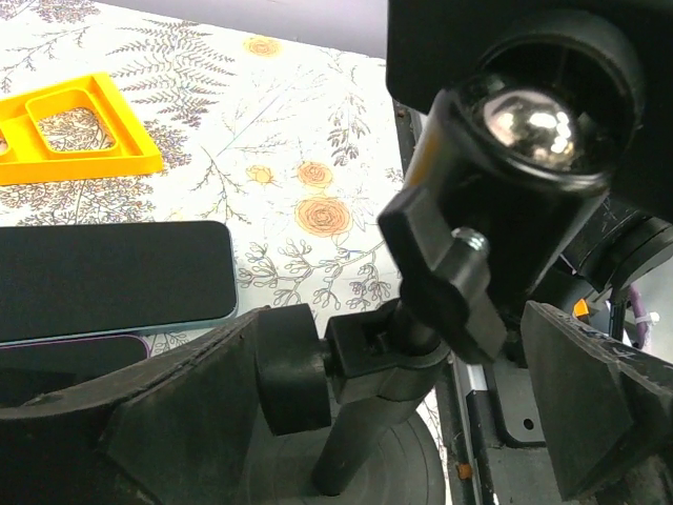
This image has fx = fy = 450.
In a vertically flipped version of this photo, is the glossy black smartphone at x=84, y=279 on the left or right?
Left
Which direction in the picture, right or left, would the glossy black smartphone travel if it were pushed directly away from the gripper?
Left
